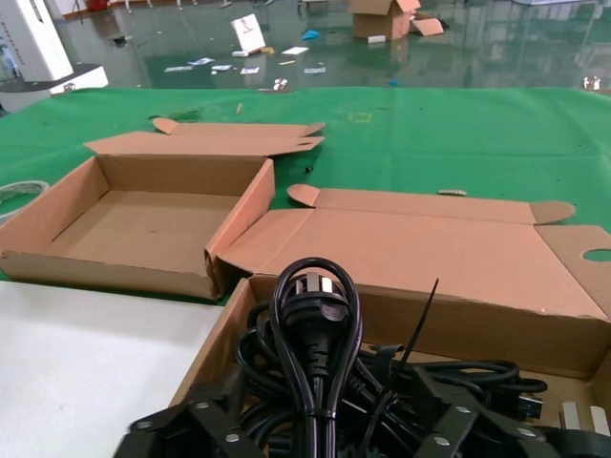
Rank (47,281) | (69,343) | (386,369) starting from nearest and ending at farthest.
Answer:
(386,369) → (69,343) → (47,281)

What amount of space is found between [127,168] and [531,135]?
0.573 metres

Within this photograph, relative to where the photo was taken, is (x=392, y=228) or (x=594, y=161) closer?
(x=392, y=228)

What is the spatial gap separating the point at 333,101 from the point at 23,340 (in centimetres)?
60.6

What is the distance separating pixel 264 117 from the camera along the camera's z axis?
679 millimetres

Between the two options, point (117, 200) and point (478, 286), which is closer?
point (478, 286)

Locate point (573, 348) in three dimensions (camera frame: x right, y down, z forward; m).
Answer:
(0.173, 0.076, 0.241)

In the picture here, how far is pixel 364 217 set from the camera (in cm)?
40.6

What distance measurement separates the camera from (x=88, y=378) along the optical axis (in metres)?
0.283

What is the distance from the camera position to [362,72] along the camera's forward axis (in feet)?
11.214

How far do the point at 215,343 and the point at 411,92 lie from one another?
65.6 cm

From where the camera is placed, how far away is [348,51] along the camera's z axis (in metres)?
3.992

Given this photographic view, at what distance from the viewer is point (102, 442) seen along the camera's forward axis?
0.244m

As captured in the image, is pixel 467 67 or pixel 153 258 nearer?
pixel 153 258

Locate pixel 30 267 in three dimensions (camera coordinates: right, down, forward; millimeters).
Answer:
(-269, 35, 358)

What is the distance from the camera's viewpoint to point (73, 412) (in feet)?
0.858

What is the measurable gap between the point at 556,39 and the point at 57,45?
189.20 inches

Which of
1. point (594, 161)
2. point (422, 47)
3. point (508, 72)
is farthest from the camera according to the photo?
point (422, 47)

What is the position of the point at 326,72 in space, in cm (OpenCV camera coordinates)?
(18.0, -148.1, 346.1)

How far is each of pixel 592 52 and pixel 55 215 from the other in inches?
188.42

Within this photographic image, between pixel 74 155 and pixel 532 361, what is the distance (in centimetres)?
68.0

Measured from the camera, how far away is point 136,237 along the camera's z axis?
0.422m

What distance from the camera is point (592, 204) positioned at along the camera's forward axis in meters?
0.408
